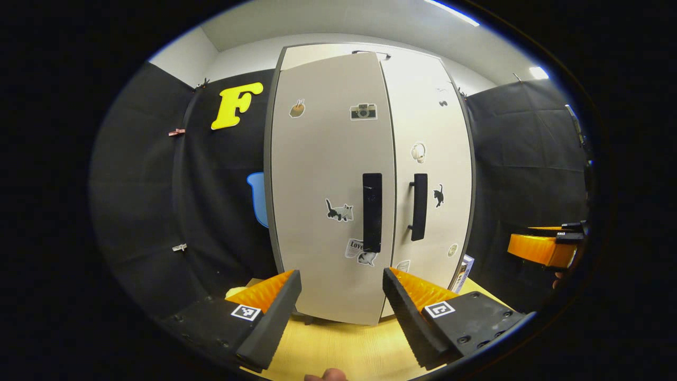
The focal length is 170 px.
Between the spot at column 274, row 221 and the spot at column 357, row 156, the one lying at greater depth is the spot at column 274, row 221.
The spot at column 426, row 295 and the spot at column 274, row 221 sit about 13 inches from each other.
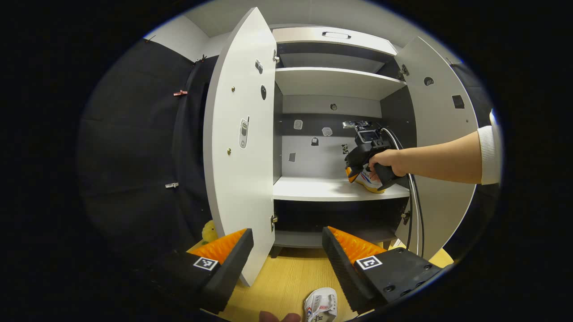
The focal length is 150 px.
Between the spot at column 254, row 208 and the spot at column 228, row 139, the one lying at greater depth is the spot at column 254, row 208.
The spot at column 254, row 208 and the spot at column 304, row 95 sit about 24 inches from each other.
